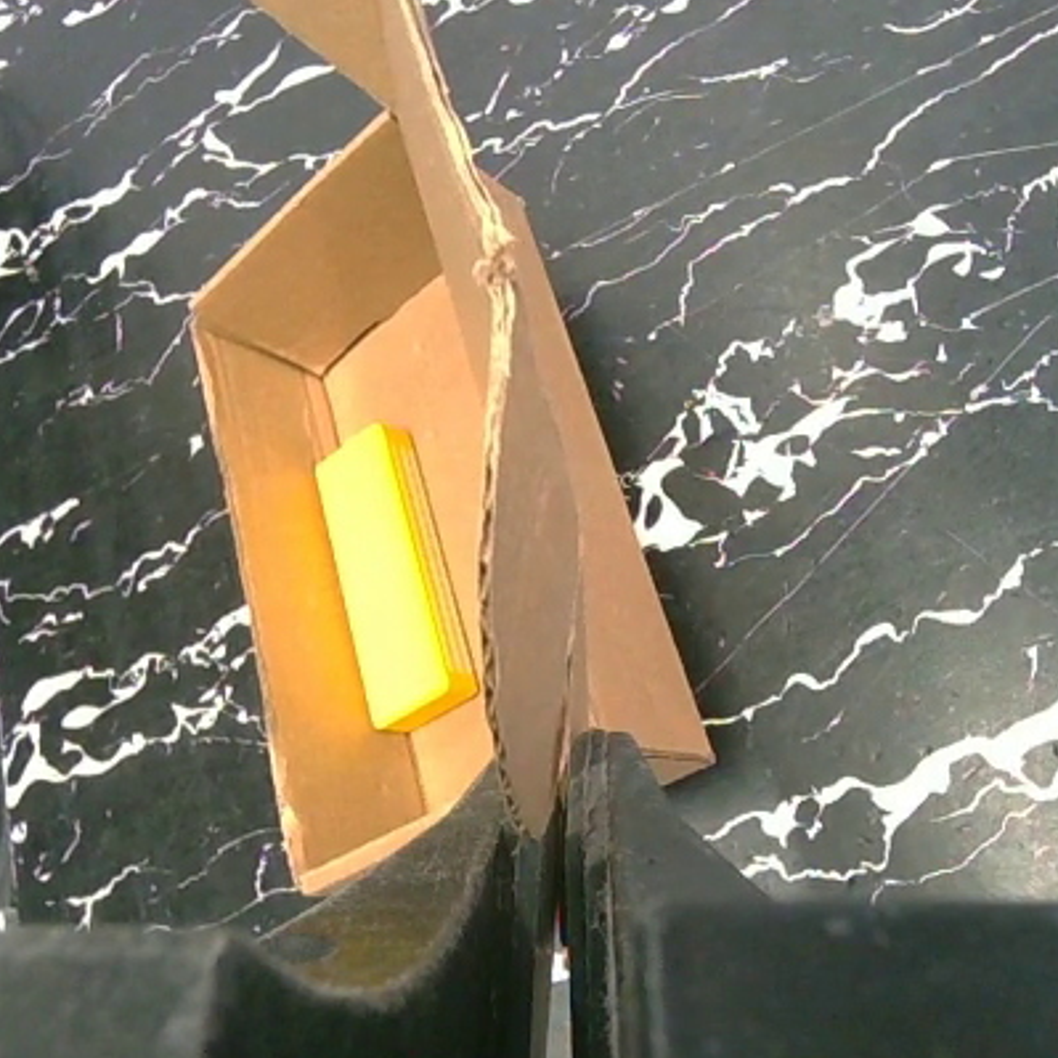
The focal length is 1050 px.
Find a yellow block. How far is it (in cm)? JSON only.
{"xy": [404, 624], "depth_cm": 29.1}
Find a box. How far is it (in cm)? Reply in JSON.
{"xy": [388, 300], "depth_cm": 32.6}
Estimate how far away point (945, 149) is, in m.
0.30
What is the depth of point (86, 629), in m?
0.35
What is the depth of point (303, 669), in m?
0.28
